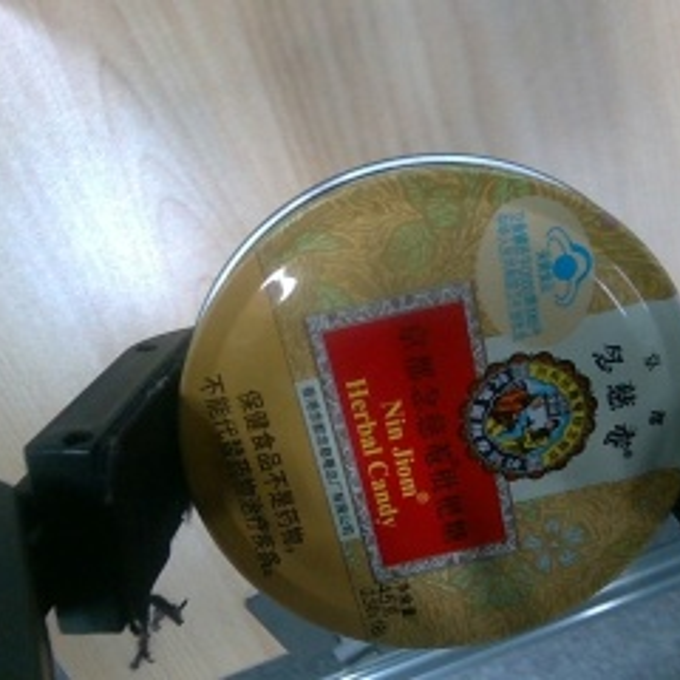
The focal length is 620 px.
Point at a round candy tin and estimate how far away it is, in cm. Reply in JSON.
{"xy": [443, 375], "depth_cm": 7.8}
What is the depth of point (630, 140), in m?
0.228
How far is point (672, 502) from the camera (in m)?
0.085
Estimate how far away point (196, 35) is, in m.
0.197
